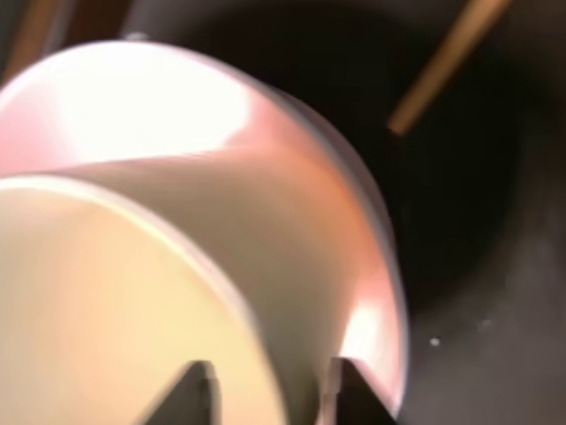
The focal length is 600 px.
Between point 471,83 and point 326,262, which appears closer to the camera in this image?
point 326,262

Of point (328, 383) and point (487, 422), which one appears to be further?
point (487, 422)

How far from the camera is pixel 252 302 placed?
78 millimetres

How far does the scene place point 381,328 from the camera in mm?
116

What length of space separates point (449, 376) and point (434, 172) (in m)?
0.056

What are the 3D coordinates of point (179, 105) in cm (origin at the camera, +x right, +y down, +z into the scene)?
(-2.2, -2.3, 12.6)

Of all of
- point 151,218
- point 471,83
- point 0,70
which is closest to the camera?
point 151,218

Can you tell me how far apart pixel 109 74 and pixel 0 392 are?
0.067 m

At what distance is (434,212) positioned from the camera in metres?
0.152

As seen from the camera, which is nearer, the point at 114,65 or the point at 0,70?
the point at 114,65

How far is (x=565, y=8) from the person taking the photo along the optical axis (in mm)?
129

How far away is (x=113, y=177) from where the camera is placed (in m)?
0.086

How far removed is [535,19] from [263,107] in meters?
0.066

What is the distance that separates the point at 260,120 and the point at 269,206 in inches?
0.94

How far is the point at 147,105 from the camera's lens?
0.428ft

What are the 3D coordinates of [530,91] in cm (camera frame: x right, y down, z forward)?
(5.6, -2.8, 13.6)

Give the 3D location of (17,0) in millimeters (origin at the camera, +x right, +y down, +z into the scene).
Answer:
(-82, -65, 178)

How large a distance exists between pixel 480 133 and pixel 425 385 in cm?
7.0

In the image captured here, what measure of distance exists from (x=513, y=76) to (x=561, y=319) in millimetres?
60

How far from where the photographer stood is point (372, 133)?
0.152m

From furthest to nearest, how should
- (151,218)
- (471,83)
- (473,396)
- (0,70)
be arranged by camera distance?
1. (0,70)
2. (473,396)
3. (471,83)
4. (151,218)

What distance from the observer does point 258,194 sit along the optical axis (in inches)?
3.98

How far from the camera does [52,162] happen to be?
147 millimetres
